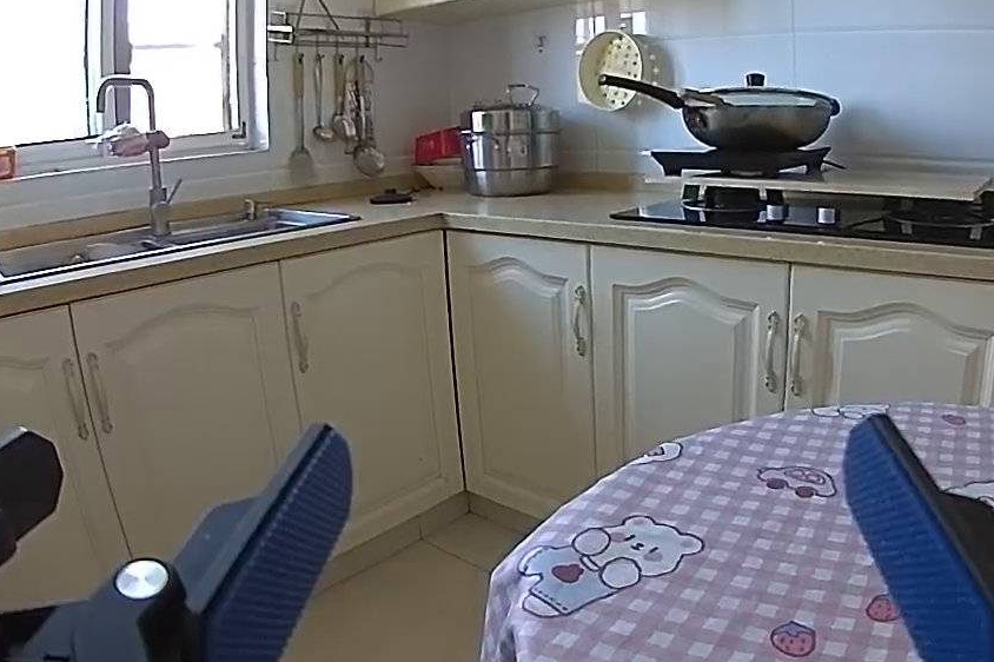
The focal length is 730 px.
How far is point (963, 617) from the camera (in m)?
0.08
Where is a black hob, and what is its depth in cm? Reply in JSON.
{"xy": [813, 218], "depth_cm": 123.8}
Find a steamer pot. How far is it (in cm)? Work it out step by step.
Position in the image: (512, 151)
Opposite edges: (458, 140), (560, 140)
Apparent size = 560 - 458 = 102 px
Physical size: about 26.7 cm
Depth = focal length * physical size / apparent size = 730 * 26.7 / 102 = 191.1 cm
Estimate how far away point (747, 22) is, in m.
1.70
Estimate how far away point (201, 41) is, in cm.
176.5
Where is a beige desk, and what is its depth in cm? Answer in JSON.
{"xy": [542, 218], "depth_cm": 147.0}
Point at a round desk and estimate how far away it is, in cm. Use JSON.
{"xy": [824, 628], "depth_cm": 35.8}
